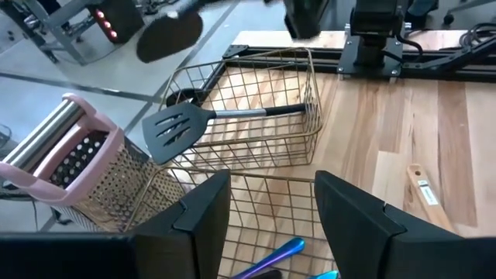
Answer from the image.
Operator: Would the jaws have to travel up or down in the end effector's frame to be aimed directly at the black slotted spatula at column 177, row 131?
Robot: down
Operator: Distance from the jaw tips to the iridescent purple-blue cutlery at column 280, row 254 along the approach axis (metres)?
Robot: 0.19 m
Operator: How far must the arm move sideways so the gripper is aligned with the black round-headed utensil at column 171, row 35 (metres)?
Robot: 0.09 m to the left
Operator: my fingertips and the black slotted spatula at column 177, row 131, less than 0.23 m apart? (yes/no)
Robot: no
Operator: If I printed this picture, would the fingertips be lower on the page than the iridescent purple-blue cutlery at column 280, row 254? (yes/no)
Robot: no
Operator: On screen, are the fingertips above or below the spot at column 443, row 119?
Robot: below
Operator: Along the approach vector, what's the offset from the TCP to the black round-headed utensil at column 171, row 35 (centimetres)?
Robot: 18 cm
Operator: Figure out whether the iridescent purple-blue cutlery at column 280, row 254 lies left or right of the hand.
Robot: right
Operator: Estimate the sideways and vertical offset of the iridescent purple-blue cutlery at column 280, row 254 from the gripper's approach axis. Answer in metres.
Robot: 0.04 m to the right, then 0.23 m down
